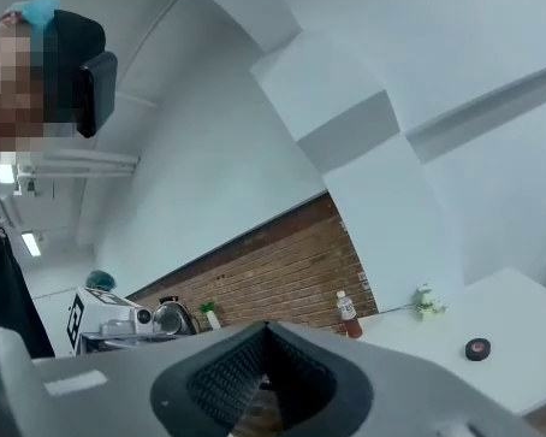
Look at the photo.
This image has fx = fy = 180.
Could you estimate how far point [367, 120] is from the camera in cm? Around 54.5 centimetres.
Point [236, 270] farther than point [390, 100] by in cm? Approximately 72.3 centimetres.
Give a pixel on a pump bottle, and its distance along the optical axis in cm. I can't find the pump bottle in this picture.
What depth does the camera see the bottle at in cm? About 58.9 centimetres from the camera.
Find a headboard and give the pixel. I don't see any headboard in this image.
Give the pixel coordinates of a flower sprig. [423, 303]
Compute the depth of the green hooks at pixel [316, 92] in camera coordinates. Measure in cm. I don't see any green hooks in this image.
